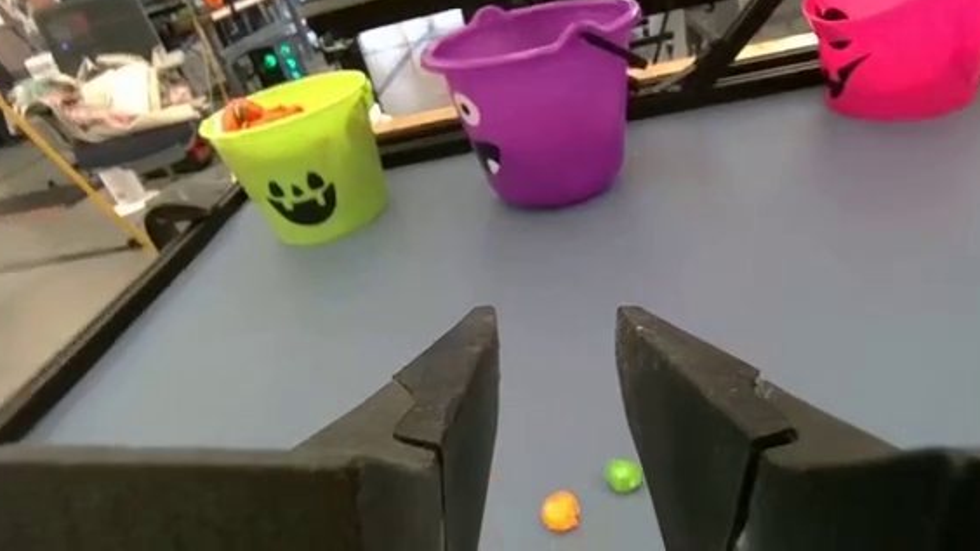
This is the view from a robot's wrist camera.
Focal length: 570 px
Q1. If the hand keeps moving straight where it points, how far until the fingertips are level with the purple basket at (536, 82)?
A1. Around 29.0 centimeters forward.

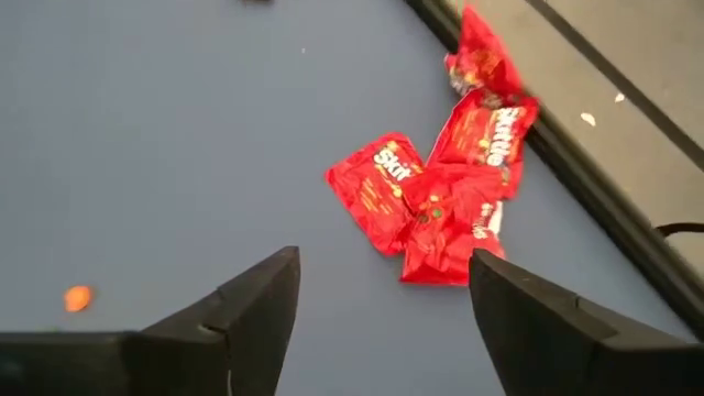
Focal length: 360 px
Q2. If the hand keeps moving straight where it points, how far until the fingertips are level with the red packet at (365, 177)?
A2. Around 16.6 centimeters forward.

